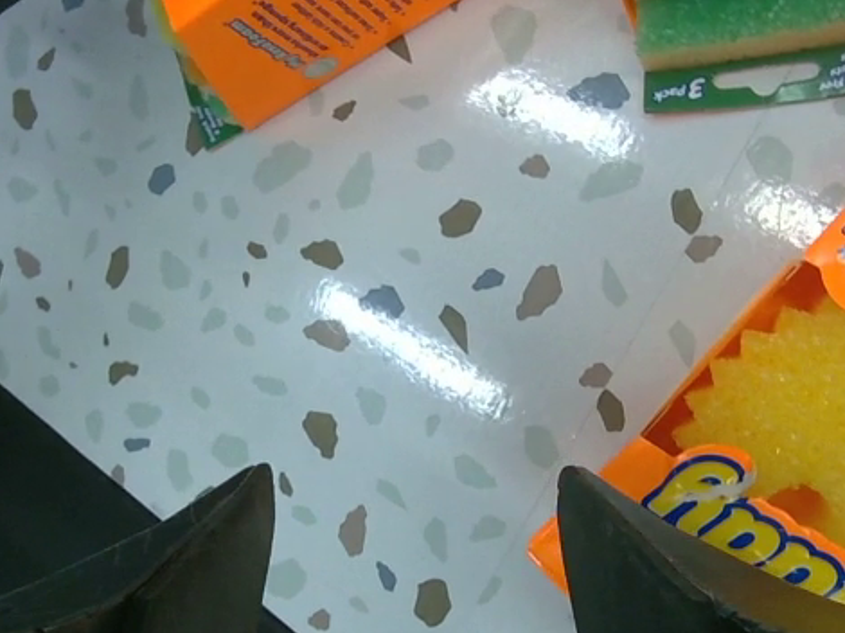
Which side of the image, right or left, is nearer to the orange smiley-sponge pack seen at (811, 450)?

right

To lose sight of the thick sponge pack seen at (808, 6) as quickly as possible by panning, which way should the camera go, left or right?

left

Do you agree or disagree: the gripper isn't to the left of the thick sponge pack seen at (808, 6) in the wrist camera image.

disagree

